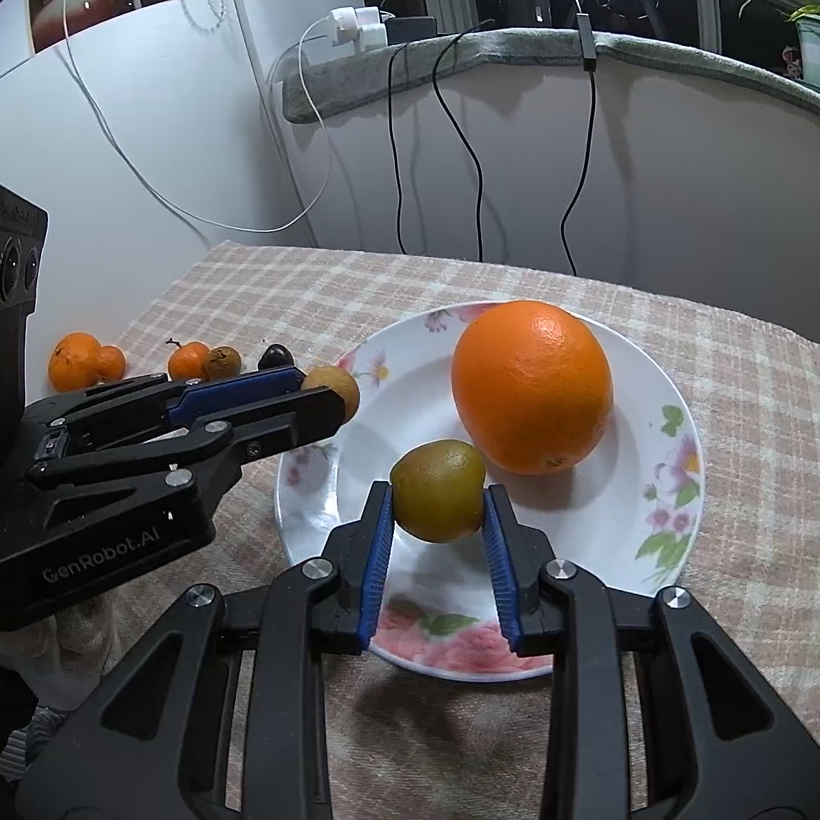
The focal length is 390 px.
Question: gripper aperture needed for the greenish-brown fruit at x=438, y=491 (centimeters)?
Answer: 2.8

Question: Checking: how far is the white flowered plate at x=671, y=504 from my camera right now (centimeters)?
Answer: 12.3

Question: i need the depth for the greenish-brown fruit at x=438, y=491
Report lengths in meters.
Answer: 0.110

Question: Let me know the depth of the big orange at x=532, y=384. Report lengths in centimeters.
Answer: 12.8

